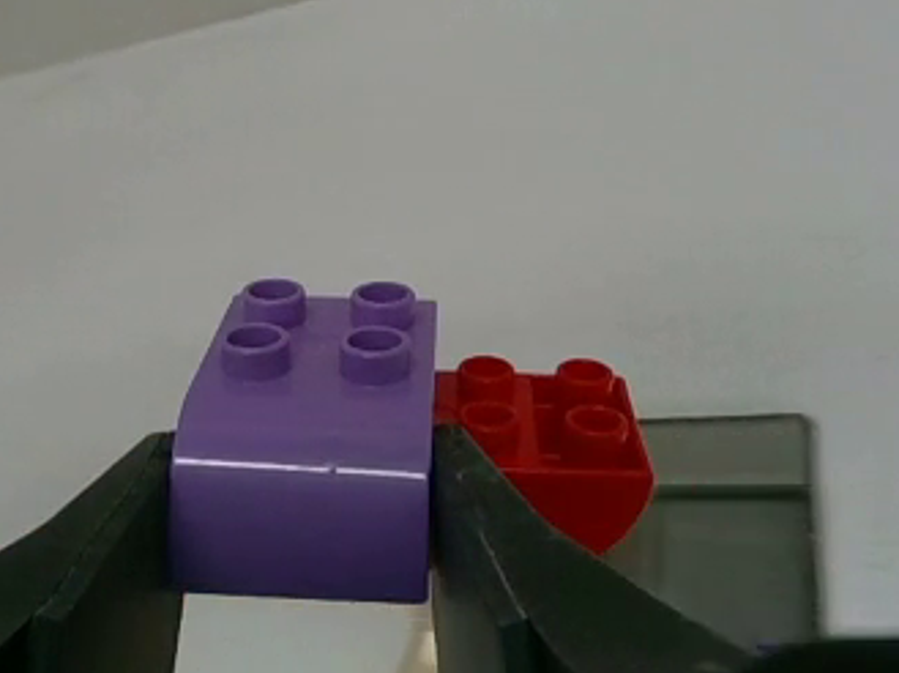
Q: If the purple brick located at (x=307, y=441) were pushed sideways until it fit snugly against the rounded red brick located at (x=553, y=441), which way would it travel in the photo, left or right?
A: right
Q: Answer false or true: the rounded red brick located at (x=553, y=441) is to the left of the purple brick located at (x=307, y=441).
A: false
